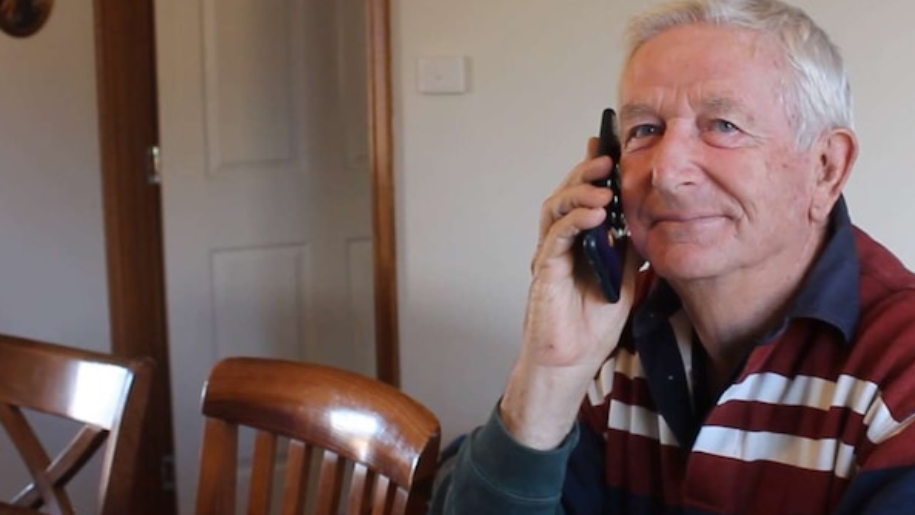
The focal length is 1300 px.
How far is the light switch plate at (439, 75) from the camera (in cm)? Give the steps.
Edge pixels: (416, 75), (468, 75)
True span ≈ 11.0 cm
Span in the image = 468 - 416 = 52 px
Depth = focal length * true span / span in the image = 1300 * 11.0 / 52 = 275.0 cm
